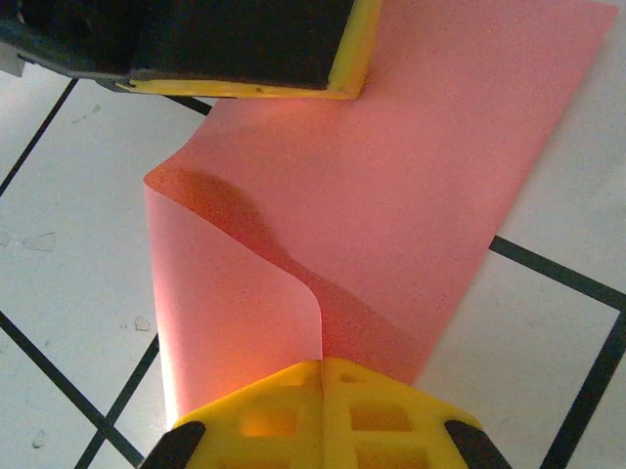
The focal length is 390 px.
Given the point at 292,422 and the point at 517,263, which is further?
the point at 517,263

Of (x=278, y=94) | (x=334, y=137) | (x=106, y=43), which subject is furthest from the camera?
(x=334, y=137)

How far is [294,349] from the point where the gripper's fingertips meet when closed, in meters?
0.010

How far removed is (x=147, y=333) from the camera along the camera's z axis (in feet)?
0.386

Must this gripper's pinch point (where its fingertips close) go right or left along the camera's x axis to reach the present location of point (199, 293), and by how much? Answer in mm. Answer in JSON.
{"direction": "left", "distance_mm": 34}

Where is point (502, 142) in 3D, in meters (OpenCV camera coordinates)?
(0.050, -0.025, 0.101)

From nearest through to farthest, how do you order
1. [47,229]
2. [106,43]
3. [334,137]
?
[106,43] < [334,137] < [47,229]

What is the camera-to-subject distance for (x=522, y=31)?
0.106 meters

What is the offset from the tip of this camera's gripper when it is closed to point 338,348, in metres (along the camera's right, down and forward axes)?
(0.005, -0.007, 0.005)

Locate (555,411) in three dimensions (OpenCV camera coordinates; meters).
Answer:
(0.053, 0.038, 0.083)

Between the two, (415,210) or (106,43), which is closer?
(106,43)

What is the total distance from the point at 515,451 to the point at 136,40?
0.363 feet

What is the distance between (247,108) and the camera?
0.125 metres

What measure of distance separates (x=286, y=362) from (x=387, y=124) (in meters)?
0.071

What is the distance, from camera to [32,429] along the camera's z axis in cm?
12.0

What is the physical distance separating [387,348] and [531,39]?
9.3 centimetres

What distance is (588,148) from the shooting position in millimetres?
94

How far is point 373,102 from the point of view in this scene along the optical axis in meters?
0.114

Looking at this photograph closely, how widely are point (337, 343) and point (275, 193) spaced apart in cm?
4.6

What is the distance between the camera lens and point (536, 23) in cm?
10.6

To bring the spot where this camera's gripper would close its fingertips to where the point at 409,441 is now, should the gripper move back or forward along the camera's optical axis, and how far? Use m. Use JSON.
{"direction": "back", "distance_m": 0.035}

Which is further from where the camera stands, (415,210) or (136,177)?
(136,177)

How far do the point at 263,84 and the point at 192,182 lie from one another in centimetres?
5.9

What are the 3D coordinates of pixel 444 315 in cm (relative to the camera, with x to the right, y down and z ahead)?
(3.2, 1.9, 9.5)

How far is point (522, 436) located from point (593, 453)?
0.51 inches

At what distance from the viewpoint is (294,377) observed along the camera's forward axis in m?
0.080

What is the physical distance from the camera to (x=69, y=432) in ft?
0.382
